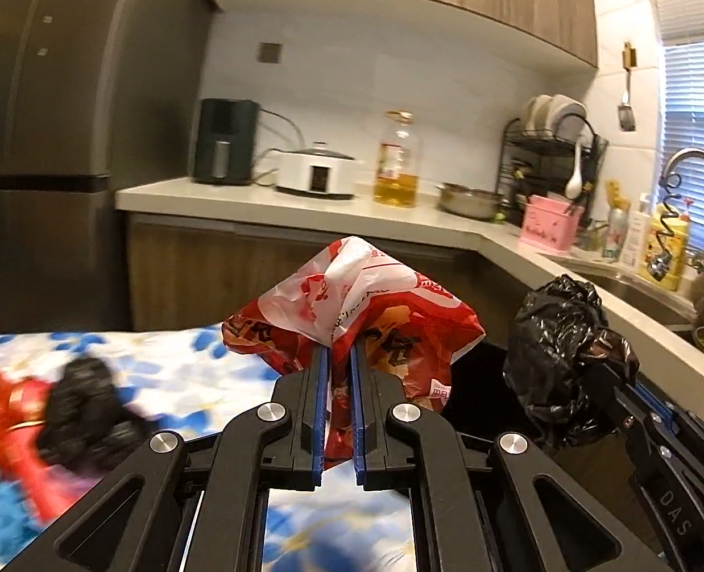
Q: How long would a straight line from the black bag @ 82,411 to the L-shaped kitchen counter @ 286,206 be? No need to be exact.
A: 27 in
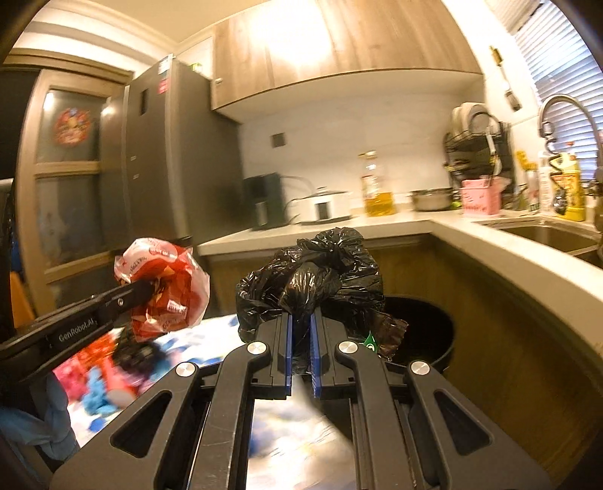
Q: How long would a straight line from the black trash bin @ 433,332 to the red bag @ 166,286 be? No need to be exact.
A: 15 in
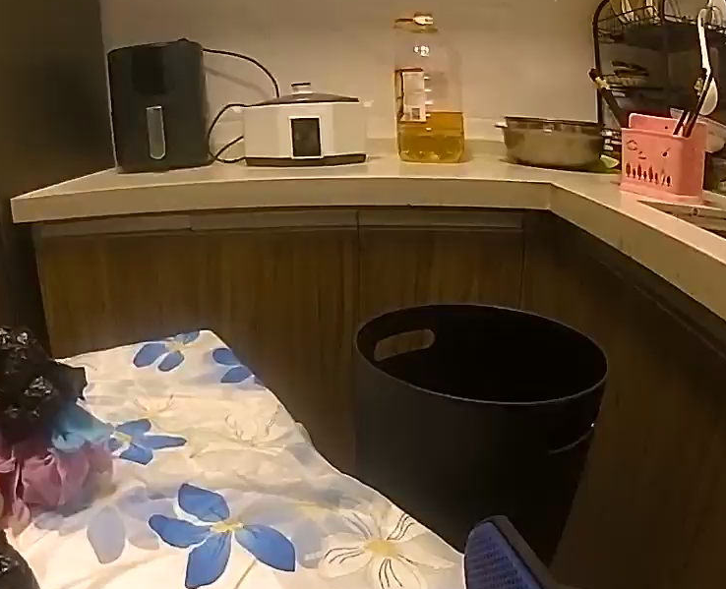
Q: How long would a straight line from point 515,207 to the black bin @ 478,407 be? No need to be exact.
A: 27 in
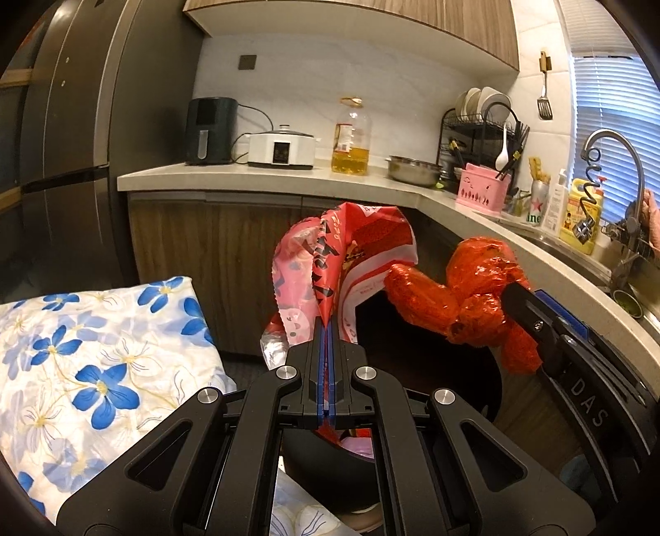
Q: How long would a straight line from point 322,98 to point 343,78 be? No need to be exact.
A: 6 in
